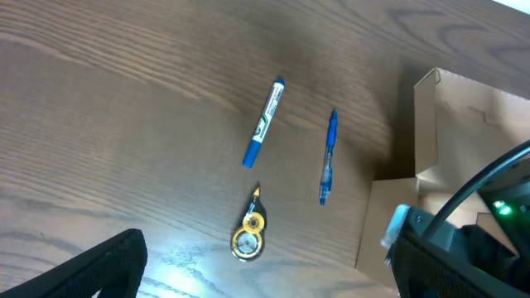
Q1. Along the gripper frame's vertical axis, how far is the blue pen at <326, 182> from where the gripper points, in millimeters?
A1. down: 147

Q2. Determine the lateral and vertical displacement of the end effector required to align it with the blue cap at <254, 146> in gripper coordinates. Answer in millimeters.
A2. left: 18; down: 91

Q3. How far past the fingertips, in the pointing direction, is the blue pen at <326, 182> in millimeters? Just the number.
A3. 265

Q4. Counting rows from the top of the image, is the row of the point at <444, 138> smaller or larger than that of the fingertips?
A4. smaller

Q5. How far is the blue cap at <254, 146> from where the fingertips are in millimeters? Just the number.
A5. 289

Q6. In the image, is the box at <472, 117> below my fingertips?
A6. no

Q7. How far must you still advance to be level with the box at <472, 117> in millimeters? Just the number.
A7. 268

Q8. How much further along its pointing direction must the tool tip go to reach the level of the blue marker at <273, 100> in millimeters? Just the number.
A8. 314

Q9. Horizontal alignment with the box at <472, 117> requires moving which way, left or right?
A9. right

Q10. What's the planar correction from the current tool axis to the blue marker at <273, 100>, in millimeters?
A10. right: 10; down: 37

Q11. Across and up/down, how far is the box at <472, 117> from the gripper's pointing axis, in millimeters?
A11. right: 274; down: 46

